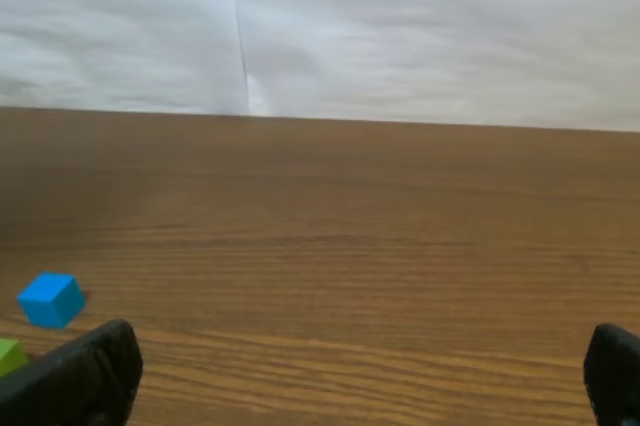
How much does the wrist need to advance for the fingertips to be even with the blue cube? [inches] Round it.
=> 7 inches
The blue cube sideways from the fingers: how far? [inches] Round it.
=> Left: 9 inches
